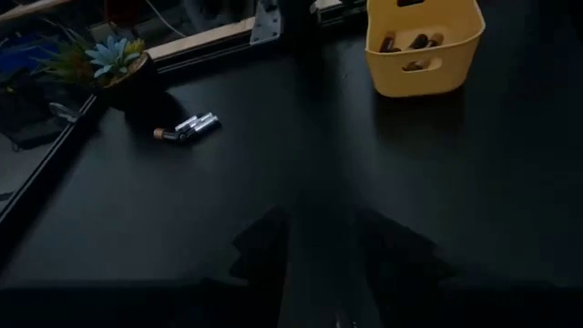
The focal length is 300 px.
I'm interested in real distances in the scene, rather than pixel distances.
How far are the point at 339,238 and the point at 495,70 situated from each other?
0.24 metres

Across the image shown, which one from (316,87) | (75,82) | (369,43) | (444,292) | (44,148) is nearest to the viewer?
(444,292)

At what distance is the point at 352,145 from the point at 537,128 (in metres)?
0.15

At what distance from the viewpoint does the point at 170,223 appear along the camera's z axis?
0.28 metres

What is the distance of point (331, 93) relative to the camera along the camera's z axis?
0.35m

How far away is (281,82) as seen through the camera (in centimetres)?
39.2

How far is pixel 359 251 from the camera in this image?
0.701ft

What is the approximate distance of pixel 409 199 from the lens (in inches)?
9.05

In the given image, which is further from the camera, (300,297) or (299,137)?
(299,137)

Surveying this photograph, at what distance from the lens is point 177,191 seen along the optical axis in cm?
30.8

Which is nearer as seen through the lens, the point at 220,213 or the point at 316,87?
the point at 220,213

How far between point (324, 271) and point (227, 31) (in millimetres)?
488

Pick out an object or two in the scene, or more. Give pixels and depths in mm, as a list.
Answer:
- batteries [187,128]: 365 mm

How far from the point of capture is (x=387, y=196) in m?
0.24

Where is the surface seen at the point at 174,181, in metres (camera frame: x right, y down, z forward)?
(-0.129, 0.016, 0.320)

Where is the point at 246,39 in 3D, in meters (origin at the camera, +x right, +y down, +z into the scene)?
(-0.079, -0.212, 0.491)

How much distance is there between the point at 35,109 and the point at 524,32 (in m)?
2.75

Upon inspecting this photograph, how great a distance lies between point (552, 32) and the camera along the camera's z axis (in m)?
0.31
